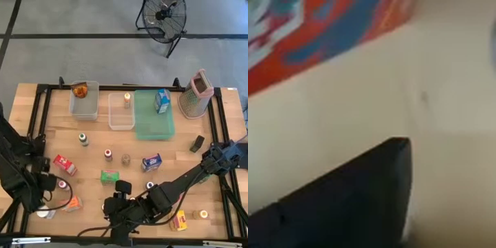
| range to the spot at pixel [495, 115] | 212 mm |
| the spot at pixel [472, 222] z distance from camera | 233 mm |
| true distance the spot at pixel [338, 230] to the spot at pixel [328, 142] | 175 mm |
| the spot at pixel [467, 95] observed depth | 214 mm |
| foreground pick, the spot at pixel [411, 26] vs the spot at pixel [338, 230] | The spot at pixel [338, 230] |
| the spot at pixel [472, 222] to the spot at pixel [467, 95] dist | 58 mm |
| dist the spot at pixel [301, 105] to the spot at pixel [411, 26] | 66 mm |
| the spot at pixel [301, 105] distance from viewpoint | 251 mm |
